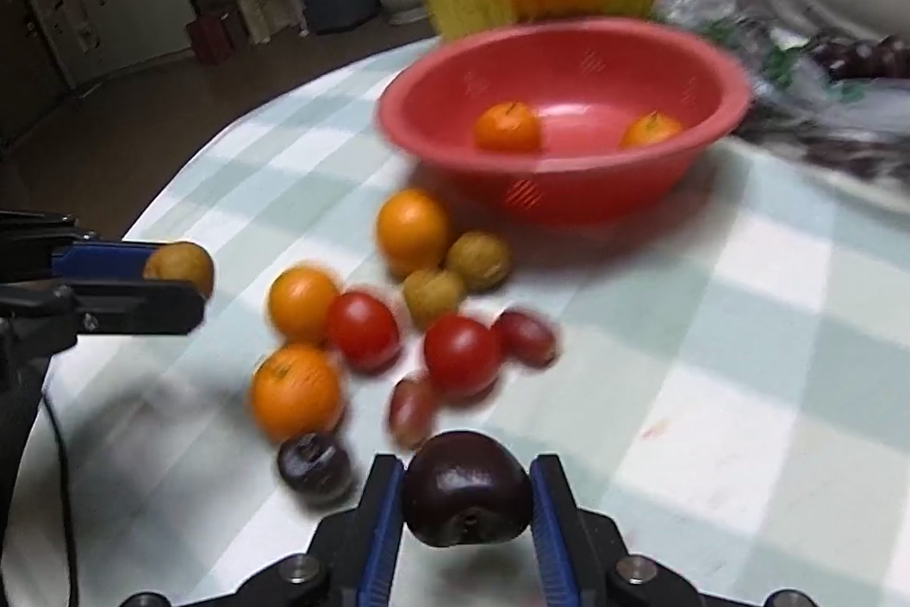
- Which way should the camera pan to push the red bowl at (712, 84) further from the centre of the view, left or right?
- Left
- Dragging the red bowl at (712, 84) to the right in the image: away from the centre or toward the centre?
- Away from the centre
